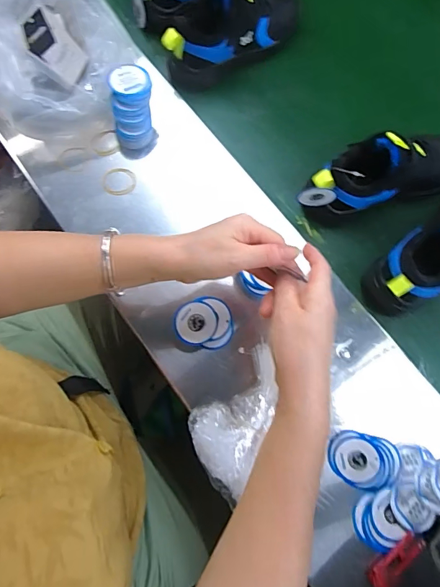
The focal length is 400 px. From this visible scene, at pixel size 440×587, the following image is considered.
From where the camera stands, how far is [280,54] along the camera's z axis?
1.982 ft

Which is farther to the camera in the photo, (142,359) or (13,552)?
(142,359)

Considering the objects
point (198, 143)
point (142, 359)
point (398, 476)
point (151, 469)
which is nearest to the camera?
point (398, 476)

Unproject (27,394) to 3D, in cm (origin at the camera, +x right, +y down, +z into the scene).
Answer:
(-15.1, 7.5, 33.7)

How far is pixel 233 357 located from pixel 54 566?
1.796 feet

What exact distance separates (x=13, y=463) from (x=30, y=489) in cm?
2.2

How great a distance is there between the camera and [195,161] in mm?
735

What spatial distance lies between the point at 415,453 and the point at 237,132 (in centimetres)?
46.9

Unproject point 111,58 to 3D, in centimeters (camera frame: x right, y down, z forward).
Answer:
(-14.5, -31.7, 49.9)

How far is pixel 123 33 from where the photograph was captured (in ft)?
1.60

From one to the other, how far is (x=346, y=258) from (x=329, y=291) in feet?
0.72

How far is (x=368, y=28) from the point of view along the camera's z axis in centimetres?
63.5

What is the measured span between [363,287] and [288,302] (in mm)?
233

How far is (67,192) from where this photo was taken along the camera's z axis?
51.3 cm

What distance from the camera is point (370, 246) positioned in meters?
0.55

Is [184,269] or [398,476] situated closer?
[184,269]

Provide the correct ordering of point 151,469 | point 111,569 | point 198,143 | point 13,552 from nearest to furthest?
point 13,552 → point 111,569 → point 151,469 → point 198,143

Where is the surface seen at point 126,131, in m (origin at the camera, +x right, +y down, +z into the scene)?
(-0.121, -0.216, 0.502)

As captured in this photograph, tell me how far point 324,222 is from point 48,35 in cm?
45.3

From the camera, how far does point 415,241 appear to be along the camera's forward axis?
18.50 inches

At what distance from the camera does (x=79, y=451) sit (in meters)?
0.37

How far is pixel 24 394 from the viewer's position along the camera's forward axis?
0.33m
